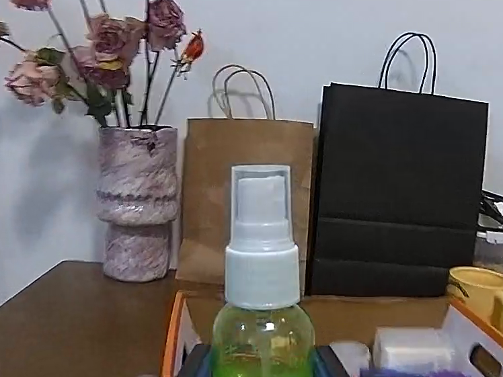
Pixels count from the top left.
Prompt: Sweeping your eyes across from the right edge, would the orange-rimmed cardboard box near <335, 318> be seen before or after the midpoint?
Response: before

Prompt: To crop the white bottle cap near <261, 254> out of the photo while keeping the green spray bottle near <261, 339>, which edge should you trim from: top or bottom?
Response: top

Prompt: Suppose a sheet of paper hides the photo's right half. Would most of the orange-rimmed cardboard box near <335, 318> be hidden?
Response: yes

